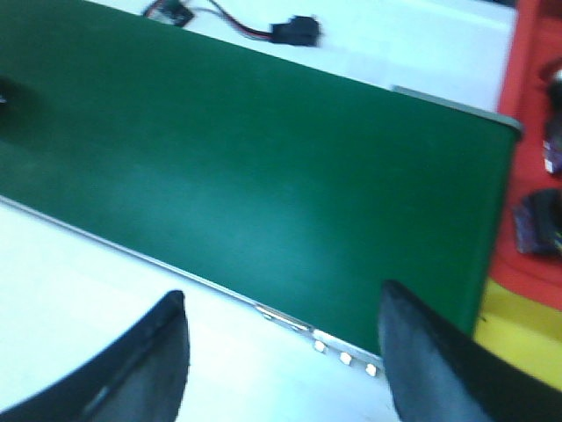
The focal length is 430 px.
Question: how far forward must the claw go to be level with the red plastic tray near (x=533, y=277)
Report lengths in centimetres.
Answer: 14 centimetres

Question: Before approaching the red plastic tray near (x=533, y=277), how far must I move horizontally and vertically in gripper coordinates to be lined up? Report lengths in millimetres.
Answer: Right 152 millimetres, then down 66 millimetres

